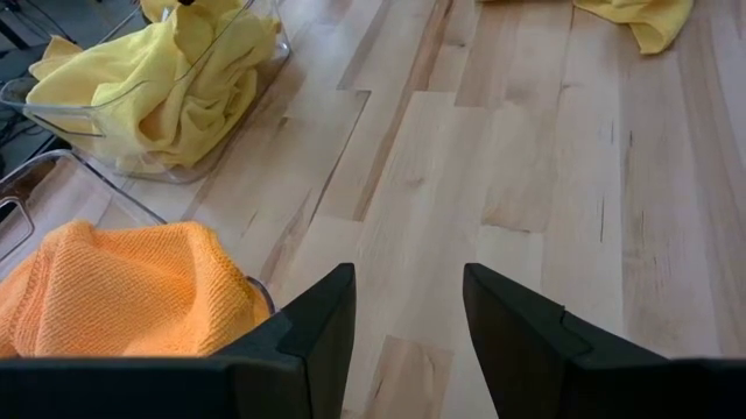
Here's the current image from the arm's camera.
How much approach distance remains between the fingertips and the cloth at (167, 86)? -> Approx. 0.243m.
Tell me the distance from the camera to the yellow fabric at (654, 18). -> Approx. 0.327m.
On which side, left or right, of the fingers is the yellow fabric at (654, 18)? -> Right.
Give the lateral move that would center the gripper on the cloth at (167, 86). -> 0.191m left.
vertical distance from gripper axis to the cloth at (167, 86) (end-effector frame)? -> 0.048m up.
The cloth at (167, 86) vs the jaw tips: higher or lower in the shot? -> Higher.
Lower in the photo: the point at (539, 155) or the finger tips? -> The finger tips.
